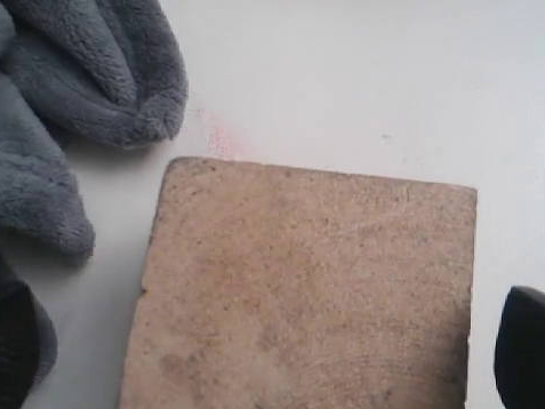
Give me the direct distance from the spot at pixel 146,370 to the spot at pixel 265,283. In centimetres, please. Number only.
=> 3.3
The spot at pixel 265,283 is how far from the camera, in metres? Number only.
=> 0.128
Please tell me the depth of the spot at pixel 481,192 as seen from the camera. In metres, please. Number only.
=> 0.212
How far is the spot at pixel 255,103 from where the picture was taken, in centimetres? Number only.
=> 23.2
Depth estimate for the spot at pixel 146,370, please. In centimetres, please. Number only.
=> 12.6
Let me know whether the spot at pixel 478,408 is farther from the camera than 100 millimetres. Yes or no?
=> yes
